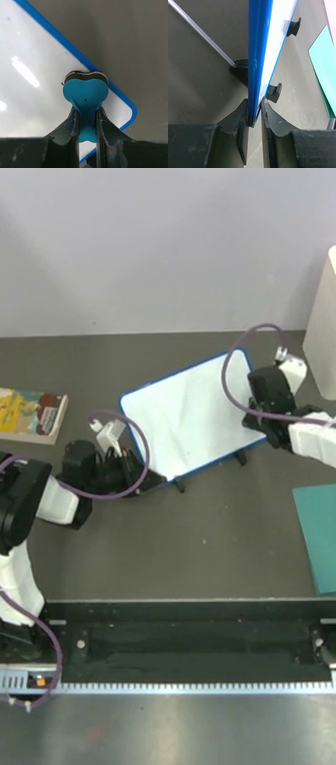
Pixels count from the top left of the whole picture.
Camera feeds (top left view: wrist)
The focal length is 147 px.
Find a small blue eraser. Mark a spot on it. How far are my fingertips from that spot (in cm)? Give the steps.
Where the fingertips would meet: at (89, 109), depth ≈ 14.9 cm
Small blue eraser: at (85, 94), depth ≈ 12.2 cm
Forward = object depth − fingertip depth = 12.2 − 14.9 = -2.7 cm
Right of the fingertips ≈ -0.3 cm
Down from the fingertips ≈ -1.6 cm
Straight-line distance = √(forward² + right² + down²) = √((-2.7)² + (-0.3)² + (-1.6)²) = 3.2 cm
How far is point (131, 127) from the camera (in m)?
0.198
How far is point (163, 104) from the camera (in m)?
0.188
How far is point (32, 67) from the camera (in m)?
0.149
